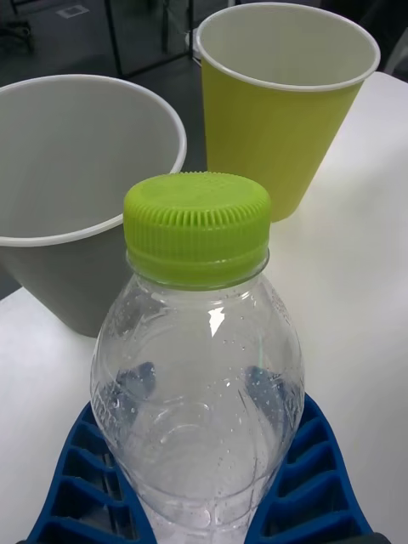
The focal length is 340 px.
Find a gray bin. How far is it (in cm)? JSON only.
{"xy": [76, 222], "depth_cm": 44.6}
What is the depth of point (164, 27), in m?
2.367
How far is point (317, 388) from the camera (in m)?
0.395
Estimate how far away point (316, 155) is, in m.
0.426
